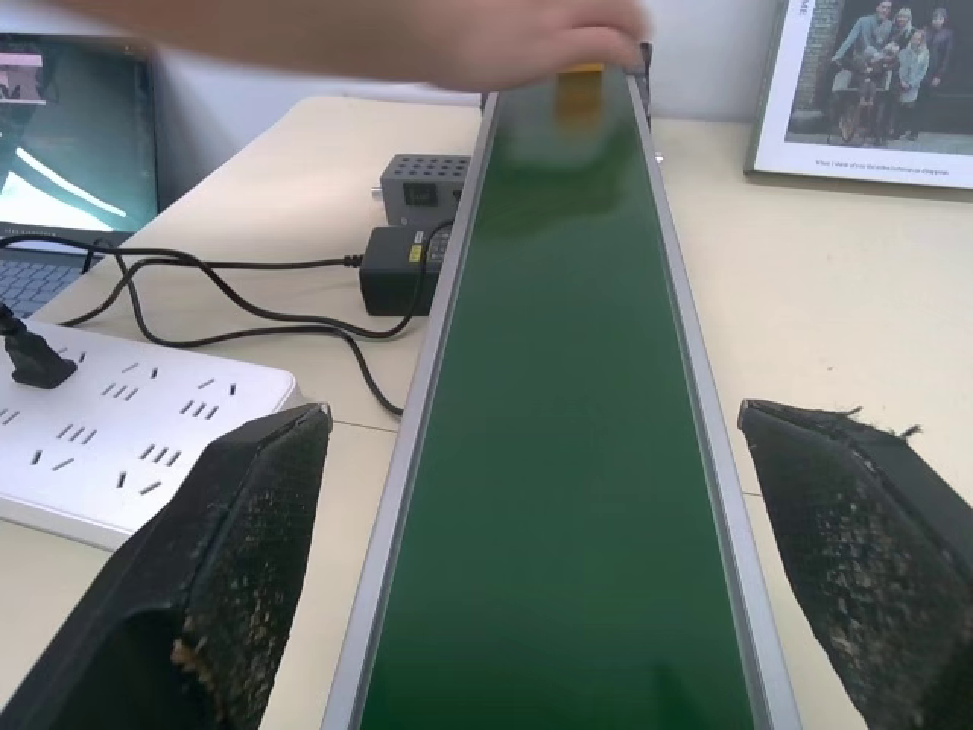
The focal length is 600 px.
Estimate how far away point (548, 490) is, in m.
0.170
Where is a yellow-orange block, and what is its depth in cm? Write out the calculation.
Pixel: (578, 92)
Edge pixels: (555, 96), (601, 98)
Size in the image = sqrt((601 - 555)^2 + (98 - 96)^2) = 46 px
Physical size ≈ 3.0 cm
Depth = focal length * physical size / size in the image = 600 * 3.0 / 46 = 39.1 cm
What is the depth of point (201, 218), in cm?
45.7
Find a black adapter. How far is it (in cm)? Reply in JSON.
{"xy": [399, 272], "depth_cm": 33.0}
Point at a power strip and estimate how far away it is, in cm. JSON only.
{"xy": [139, 441], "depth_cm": 25.0}
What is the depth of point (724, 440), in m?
0.179
